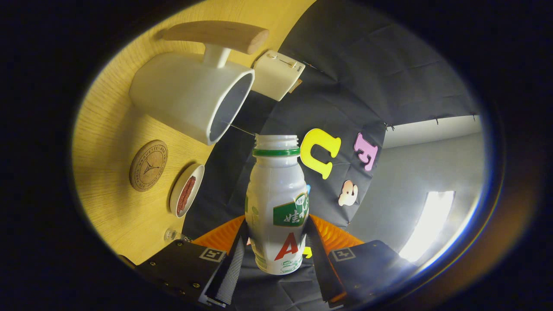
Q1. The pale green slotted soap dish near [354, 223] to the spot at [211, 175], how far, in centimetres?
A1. no pale green slotted soap dish visible

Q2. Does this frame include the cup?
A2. yes

